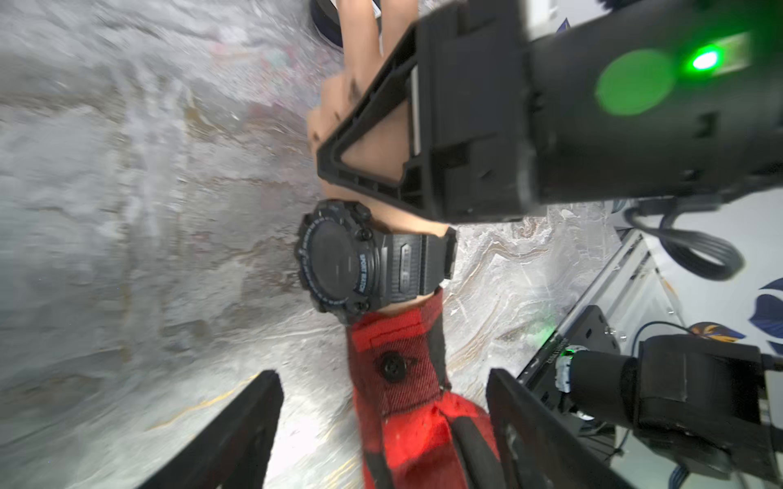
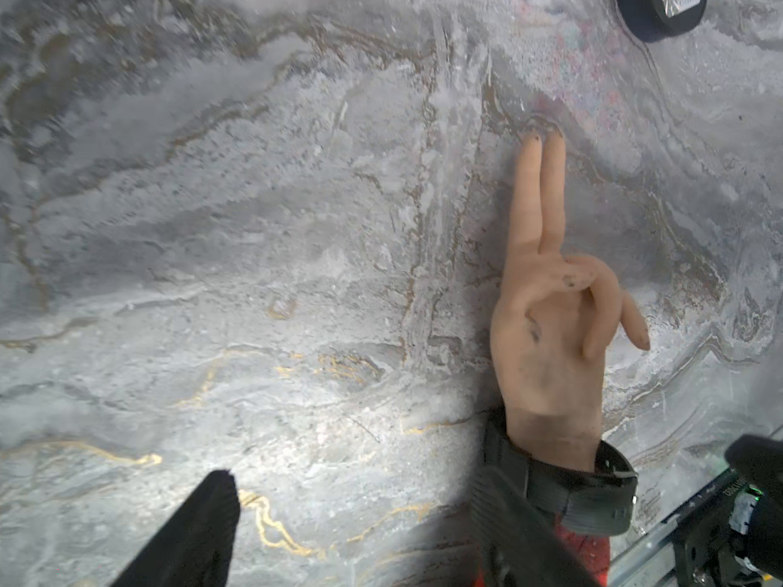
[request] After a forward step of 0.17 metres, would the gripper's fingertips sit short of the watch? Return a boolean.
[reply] false
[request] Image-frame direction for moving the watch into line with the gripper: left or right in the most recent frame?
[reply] left
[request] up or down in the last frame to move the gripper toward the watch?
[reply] down
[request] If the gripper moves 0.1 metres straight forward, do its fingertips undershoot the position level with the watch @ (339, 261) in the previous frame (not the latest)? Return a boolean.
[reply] false
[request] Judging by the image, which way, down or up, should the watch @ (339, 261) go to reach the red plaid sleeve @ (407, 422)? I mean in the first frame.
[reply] down
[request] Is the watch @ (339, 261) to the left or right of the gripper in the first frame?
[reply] left
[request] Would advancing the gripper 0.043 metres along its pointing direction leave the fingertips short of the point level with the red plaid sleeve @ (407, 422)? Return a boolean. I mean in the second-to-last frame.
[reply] false
